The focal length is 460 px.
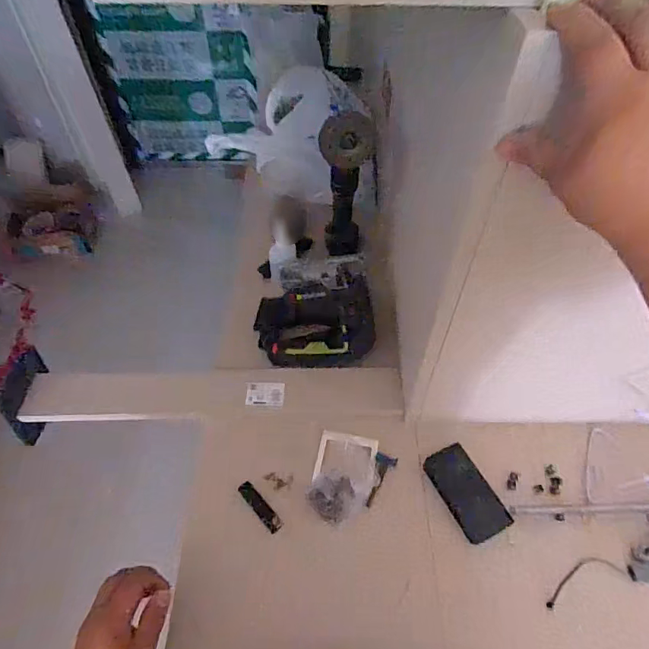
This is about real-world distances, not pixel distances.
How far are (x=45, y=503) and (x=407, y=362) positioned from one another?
1.800 feet

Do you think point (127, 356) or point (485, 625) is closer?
point (485, 625)

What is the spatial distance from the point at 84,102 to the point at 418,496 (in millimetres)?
760

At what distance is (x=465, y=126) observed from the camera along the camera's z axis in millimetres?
885

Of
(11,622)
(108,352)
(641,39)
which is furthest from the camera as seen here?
(108,352)

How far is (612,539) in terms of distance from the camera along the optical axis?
63.8 centimetres

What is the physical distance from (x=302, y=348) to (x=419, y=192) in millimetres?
473

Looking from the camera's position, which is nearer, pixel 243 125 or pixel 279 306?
pixel 279 306

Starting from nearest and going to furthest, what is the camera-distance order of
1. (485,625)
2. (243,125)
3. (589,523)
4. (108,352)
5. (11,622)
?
(11,622), (485,625), (589,523), (108,352), (243,125)

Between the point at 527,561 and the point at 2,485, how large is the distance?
0.663 m

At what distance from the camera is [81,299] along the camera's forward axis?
0.732 metres

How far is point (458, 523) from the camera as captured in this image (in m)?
0.646

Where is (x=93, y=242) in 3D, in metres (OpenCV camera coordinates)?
(-0.372, -0.131, 0.740)

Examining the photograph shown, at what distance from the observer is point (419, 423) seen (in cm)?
73.6

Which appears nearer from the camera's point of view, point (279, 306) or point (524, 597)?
point (524, 597)

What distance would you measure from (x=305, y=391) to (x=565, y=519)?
1.384 feet

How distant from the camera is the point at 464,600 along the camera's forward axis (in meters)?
0.598

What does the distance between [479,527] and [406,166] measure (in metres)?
0.732

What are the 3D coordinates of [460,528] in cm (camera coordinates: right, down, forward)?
(18.9, 28.5, 64.3)

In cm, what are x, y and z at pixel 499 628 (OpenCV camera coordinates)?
(22.0, 38.3, 58.0)

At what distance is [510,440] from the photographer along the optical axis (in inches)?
28.27

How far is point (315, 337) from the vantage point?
793 millimetres

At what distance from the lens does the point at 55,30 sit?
0.613 metres
